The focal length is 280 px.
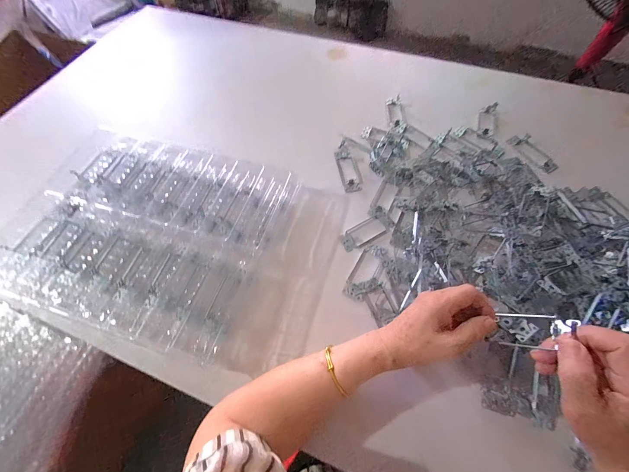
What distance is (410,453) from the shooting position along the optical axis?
1.179 ft

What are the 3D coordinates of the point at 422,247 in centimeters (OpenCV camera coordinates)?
(19.2, 2.0, 48.8)

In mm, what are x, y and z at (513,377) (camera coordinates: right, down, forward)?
(275, 195, 380)

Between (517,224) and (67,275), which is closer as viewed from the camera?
(67,275)

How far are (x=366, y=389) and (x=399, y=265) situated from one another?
0.643ft

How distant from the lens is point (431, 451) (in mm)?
359

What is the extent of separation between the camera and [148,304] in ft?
1.360

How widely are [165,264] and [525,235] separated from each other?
2.001ft

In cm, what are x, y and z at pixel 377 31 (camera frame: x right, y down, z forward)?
(51.8, -167.0, 225.2)

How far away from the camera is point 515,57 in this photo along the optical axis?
1.928m

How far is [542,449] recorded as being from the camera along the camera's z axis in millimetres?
346

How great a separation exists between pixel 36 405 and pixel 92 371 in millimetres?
80

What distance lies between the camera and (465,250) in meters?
0.473

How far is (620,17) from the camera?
860mm

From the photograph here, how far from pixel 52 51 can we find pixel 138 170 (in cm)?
123.2

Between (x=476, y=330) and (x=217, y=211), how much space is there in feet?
1.388

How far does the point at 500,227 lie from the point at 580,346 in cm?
27.2

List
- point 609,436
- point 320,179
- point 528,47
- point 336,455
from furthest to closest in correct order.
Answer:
point 528,47 > point 320,179 > point 336,455 > point 609,436

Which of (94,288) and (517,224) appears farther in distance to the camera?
(517,224)

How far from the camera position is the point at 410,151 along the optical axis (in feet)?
1.995

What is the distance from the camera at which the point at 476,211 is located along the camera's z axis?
518 millimetres

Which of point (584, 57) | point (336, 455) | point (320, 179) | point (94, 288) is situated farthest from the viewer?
point (584, 57)

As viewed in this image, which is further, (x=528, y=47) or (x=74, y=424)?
(x=528, y=47)
